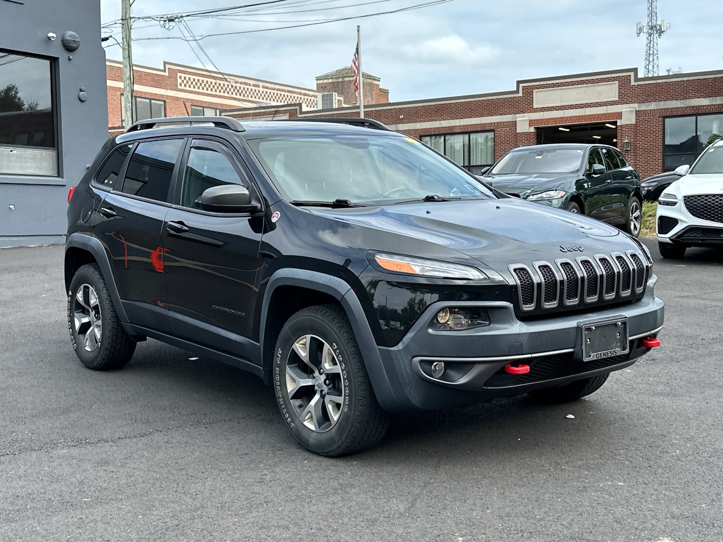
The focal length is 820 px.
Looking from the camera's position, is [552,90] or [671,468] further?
[552,90]

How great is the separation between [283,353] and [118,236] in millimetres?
2022

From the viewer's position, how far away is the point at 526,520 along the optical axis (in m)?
3.42

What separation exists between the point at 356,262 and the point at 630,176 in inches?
494

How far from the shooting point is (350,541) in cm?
325

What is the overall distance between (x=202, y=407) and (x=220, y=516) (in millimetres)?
1751

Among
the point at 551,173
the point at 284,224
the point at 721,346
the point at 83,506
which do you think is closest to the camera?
the point at 83,506

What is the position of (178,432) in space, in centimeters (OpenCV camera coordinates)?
(-105, 93, 468)

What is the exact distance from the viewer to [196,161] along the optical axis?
5238mm

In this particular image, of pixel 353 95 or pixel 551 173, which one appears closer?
pixel 551 173

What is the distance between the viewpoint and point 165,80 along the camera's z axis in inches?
1853

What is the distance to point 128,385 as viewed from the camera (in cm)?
578

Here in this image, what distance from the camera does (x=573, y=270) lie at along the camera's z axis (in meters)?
3.97

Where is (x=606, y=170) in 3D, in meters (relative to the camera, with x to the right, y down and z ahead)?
(4.20, -1.73, 14.01)

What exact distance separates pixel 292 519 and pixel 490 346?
1161 mm

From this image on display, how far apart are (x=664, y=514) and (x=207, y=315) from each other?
2.78 m

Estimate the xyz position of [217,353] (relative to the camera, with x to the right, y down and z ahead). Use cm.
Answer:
(-87, 50, 495)

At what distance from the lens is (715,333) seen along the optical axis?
724 centimetres

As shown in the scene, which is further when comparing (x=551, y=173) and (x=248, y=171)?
(x=551, y=173)

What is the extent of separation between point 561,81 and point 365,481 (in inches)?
1290

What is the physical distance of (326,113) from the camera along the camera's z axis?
133 ft

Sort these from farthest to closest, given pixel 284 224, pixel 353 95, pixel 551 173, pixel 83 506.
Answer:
1. pixel 353 95
2. pixel 551 173
3. pixel 284 224
4. pixel 83 506

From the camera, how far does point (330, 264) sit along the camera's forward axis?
4086mm
